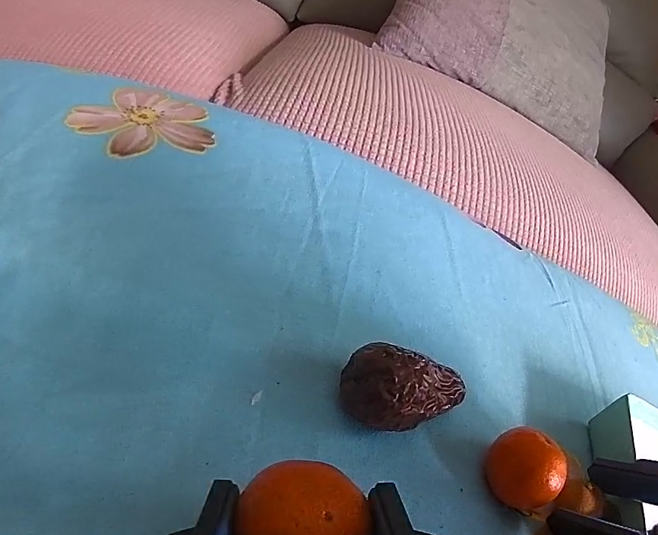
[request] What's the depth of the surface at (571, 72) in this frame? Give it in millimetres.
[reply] 644
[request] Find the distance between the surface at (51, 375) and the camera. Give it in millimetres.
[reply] 130
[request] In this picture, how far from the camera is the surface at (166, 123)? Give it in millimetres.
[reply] 257
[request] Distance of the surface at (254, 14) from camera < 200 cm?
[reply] yes
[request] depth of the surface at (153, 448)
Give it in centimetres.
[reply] 12.9
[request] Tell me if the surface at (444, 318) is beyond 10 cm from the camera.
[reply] yes
